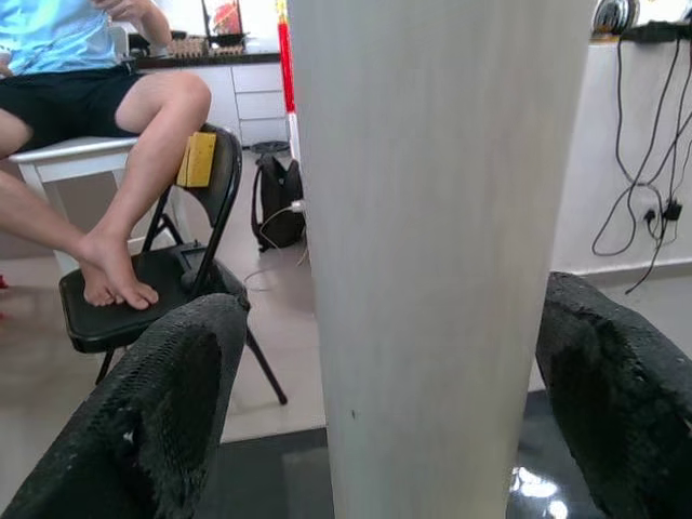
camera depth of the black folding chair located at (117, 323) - 81.6 cm
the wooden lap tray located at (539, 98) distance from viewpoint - Not in the image
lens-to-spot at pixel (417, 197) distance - 5.5 cm
